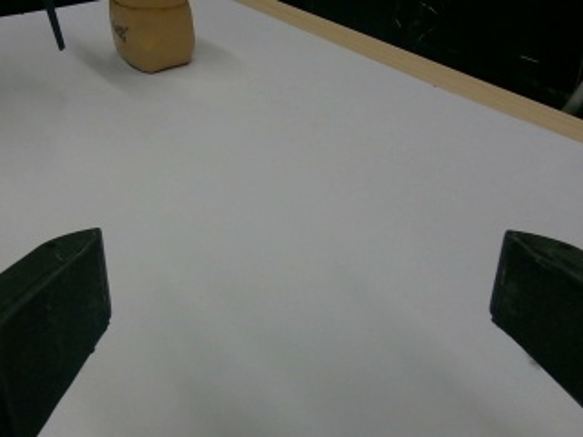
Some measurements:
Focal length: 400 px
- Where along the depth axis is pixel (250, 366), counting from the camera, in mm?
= 172
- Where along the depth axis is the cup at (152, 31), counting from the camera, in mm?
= 337
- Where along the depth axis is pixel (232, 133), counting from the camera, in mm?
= 300
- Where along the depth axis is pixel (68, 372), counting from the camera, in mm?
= 70
